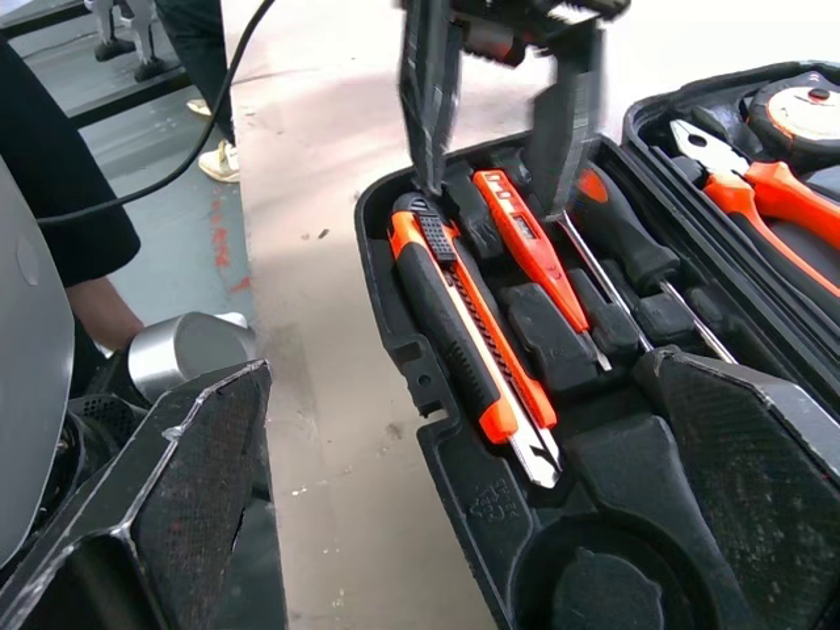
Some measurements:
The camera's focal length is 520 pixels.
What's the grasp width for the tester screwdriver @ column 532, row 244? 0.7 inches
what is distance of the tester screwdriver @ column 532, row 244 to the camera 9.2 inches
